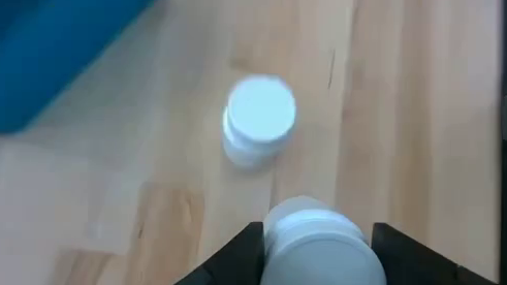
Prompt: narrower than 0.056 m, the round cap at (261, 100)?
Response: Yes.

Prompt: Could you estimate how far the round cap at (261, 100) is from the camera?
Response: 0.184 m.

